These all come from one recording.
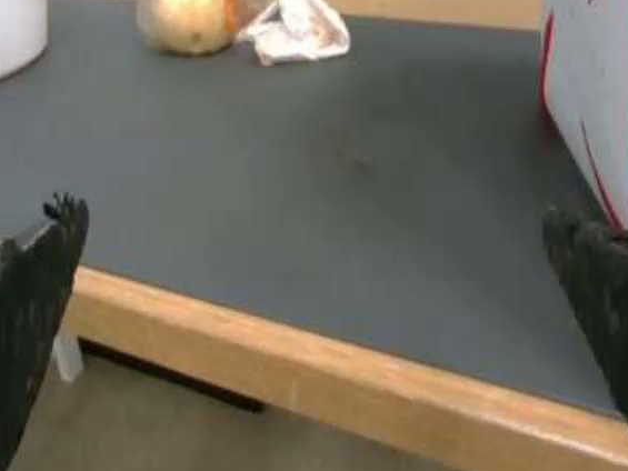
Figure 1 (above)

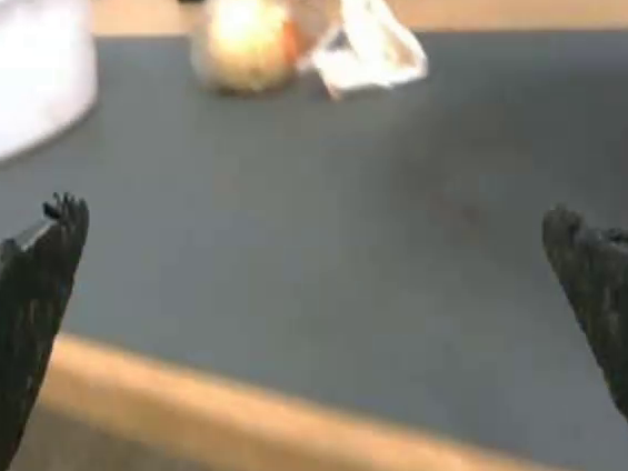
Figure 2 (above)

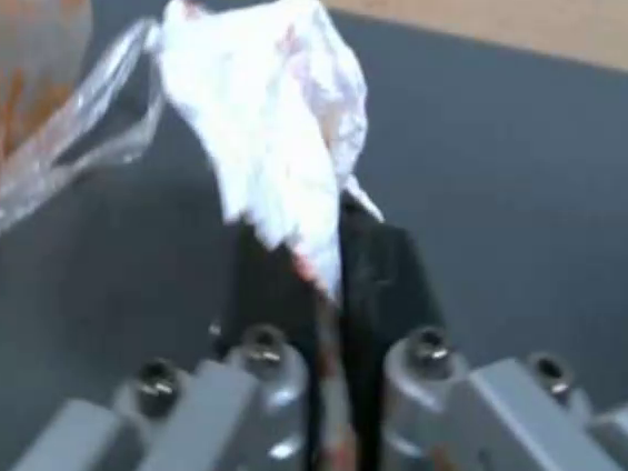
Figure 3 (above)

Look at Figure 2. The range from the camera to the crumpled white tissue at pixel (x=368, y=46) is 0.420 m.
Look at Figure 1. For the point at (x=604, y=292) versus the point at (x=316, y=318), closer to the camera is the point at (x=604, y=292).
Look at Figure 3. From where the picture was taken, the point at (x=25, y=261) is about 0.118 m away.
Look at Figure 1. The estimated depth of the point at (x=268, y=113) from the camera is 0.394 m.
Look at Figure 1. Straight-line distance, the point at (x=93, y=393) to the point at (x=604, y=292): 1.311 m.
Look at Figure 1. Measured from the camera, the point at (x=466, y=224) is 0.300 m away.
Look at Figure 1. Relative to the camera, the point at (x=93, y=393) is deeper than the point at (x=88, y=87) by 0.829 m.
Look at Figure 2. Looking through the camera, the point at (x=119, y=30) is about 0.695 m away.
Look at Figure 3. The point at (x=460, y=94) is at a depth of 0.199 m.
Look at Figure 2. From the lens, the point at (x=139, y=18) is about 0.741 m away.
